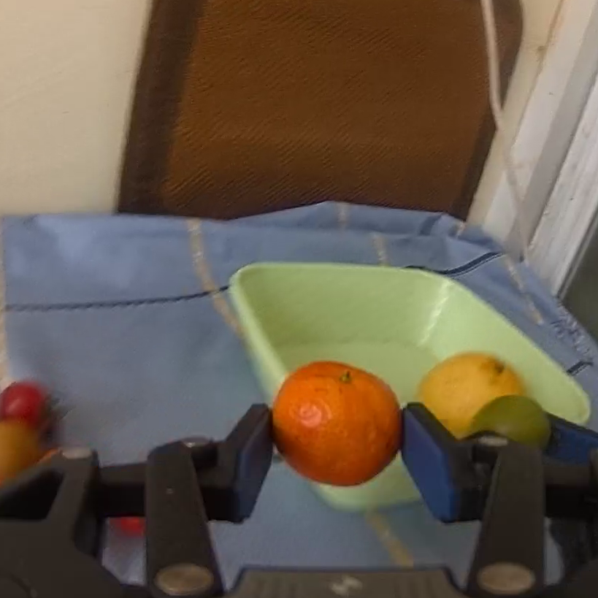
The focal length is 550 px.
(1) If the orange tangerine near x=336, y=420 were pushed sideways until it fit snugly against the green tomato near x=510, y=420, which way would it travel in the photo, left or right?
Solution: Right
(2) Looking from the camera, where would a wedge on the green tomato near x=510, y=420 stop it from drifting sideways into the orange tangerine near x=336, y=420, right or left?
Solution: Left
